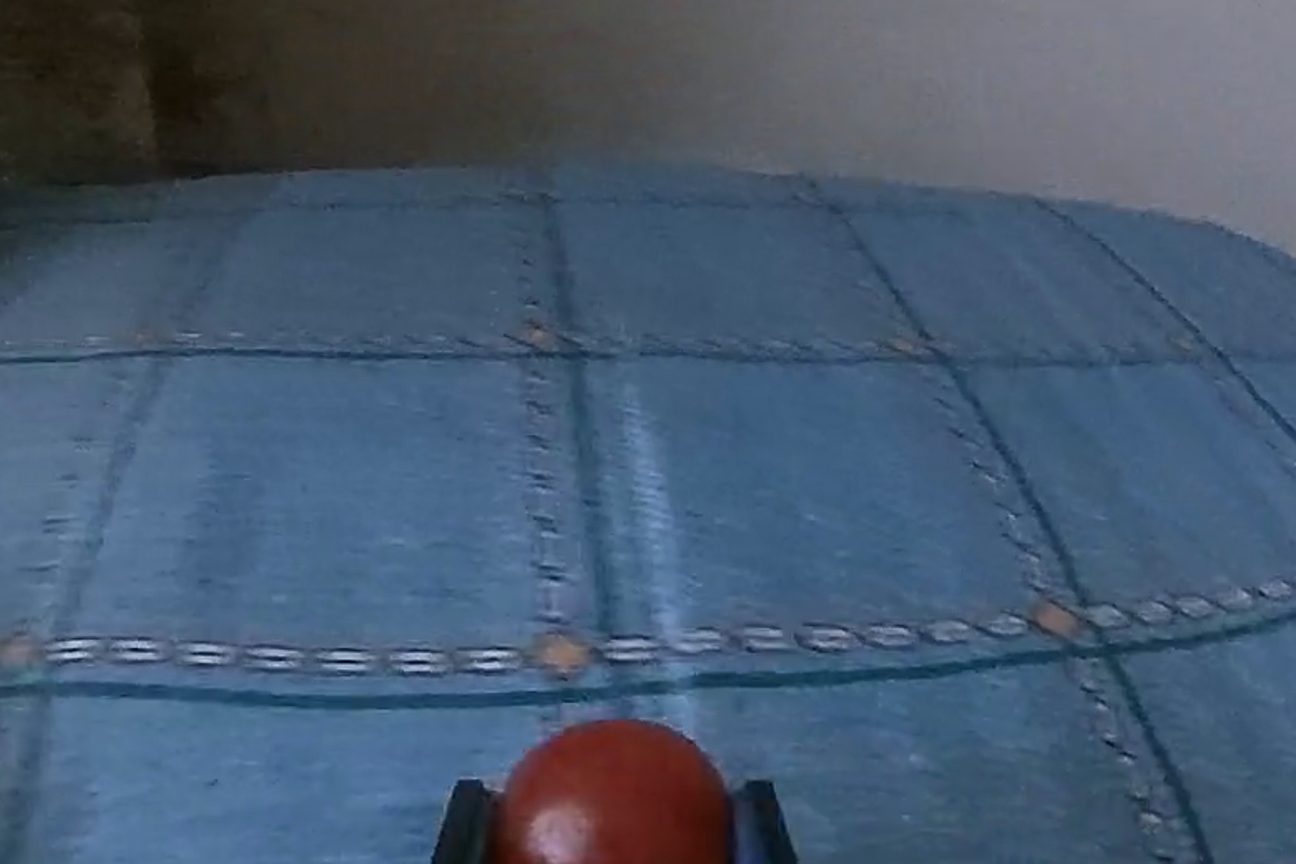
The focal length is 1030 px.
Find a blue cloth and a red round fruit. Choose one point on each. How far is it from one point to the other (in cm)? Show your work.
Blue cloth: pixel (132, 545), depth: about 23.7 cm
Red round fruit: pixel (612, 823), depth: about 10.7 cm
Difference across the image: about 12.3 cm
Depth difference = 23.7 - 10.7 = 13.0 cm
Distance = sqrt(difference across the image^2 + depth difference^2) = sqrt(12.3^2 + 13.0^2) = 17.9 cm
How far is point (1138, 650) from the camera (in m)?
0.239
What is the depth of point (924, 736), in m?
0.219
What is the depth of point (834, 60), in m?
0.998
